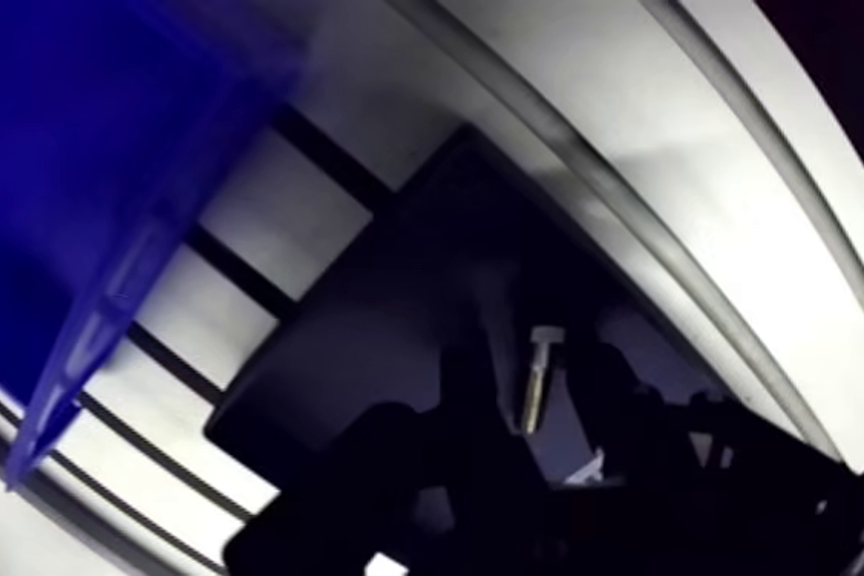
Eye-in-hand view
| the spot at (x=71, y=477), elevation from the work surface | 0 mm |
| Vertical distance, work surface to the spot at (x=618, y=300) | 23 mm |
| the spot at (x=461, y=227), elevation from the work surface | 30 mm |
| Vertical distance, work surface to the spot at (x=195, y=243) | 0 mm |
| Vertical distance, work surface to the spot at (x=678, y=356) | 19 mm |
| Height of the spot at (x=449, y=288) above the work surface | 27 mm |
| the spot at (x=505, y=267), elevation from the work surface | 27 mm |
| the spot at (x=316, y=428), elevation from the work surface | 26 mm |
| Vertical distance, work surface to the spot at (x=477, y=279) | 27 mm |
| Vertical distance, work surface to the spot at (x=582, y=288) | 25 mm |
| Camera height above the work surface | 167 mm |
